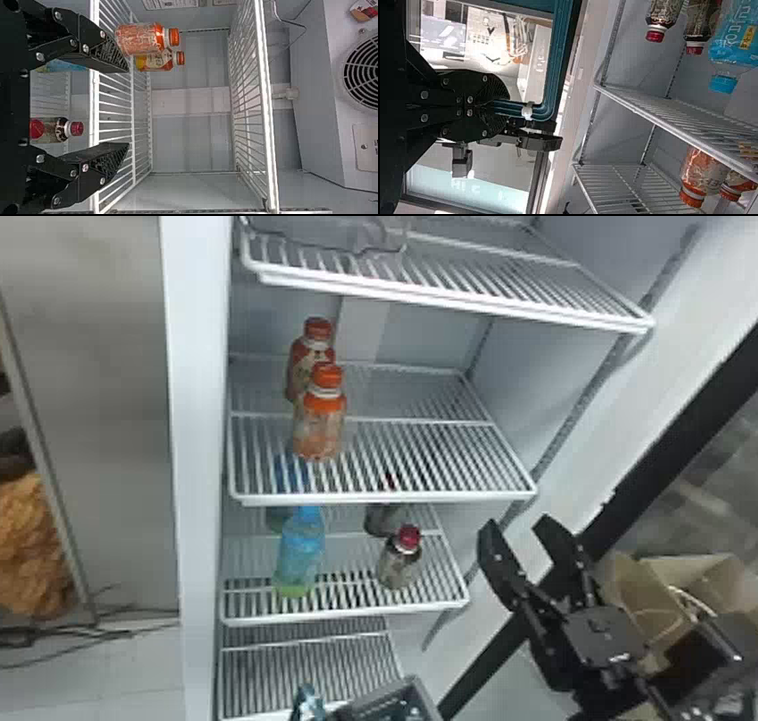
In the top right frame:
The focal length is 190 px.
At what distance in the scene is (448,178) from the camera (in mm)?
1553
